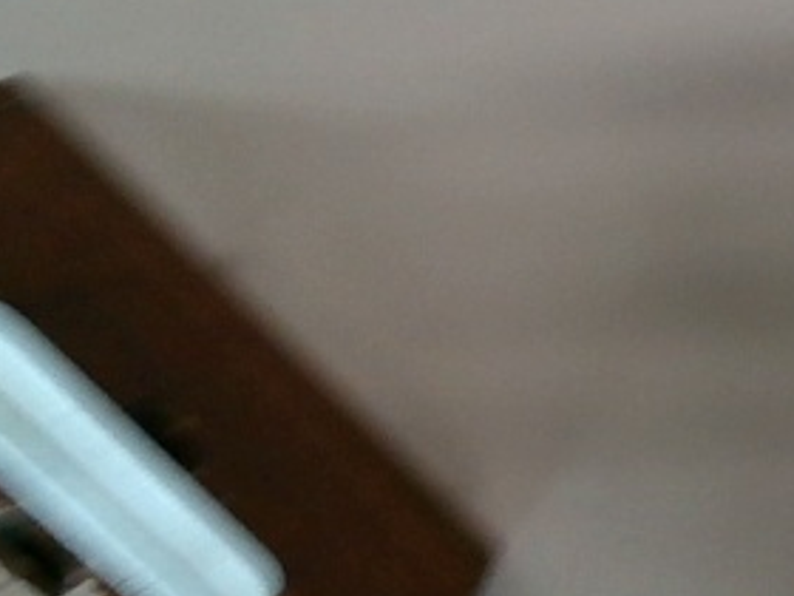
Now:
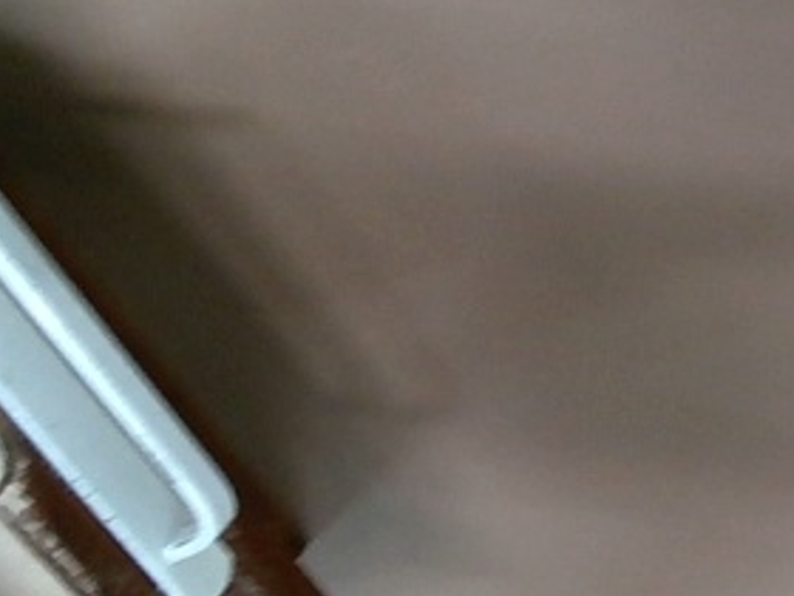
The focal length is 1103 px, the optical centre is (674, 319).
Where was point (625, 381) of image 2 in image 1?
out of view
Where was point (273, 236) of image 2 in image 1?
[436, 227]
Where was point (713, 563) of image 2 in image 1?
out of view
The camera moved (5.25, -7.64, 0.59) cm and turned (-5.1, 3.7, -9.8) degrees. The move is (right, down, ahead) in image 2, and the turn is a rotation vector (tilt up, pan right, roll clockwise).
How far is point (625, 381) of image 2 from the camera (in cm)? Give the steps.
Same point in image 1: out of view, so can't triangulate
Estimated depth ~ 52.7 cm
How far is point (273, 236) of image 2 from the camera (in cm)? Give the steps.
Same point in image 1: (436, 227)
Lens distortion: small
Corrected for the turn = (436, 227) rotated by (5.1, -3.7, 9.8) degrees = (385, 79)
Parallax in y = 79 - 236 = -157 px
Pixels from centre = 79 - 319 = -240 px
Depth = (focal length * move down - pixels from centre * move ahead) / parallax = (1103 * (-7.64) - (-240) * 0.59) / (-157) = (-8426.92 - (-141.6)) / (-157) = -8285.32 / (-157) = 52.8 cm
